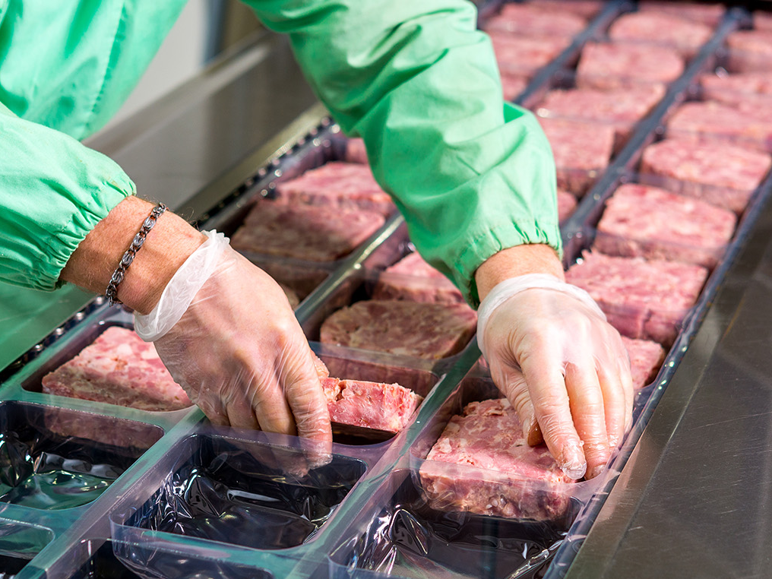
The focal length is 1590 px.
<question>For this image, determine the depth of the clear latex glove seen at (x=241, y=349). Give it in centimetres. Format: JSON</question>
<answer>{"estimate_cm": 103.5}</answer>
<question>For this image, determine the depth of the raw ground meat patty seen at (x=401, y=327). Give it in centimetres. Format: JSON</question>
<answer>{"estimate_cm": 119.6}</answer>
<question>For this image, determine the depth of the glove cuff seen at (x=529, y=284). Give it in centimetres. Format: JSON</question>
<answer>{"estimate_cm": 109.5}</answer>
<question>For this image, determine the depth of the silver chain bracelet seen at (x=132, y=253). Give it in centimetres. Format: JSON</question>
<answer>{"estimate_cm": 102.0}</answer>
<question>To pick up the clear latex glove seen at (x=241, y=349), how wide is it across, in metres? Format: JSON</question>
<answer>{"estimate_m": 0.087}</answer>
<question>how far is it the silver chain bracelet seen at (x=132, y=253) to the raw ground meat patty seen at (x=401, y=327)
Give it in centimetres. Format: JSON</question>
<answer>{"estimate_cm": 26.0}</answer>
